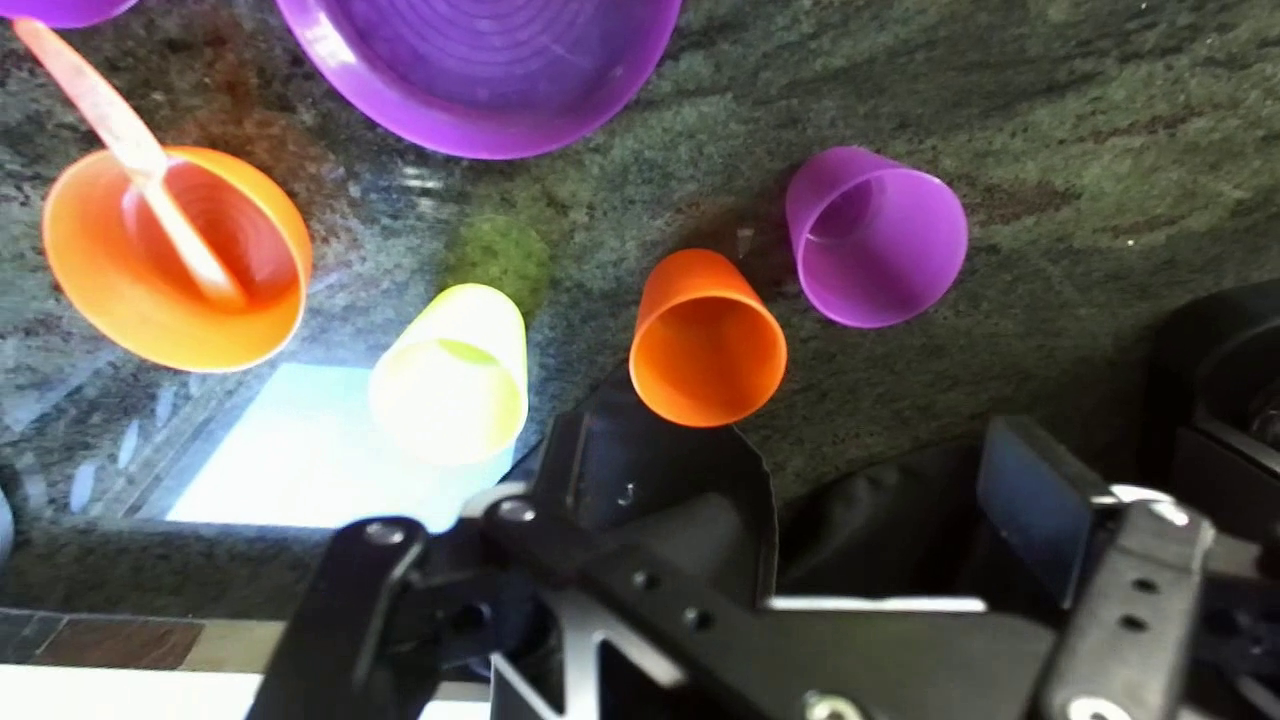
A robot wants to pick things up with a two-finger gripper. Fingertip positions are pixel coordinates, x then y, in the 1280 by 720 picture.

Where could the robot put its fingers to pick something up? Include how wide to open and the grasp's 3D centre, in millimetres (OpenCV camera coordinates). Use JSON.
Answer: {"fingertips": [[802, 156], [837, 203]], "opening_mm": 29, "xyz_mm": [82, -86, 344]}

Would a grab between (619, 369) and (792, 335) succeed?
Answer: Yes

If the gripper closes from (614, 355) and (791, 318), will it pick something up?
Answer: Yes

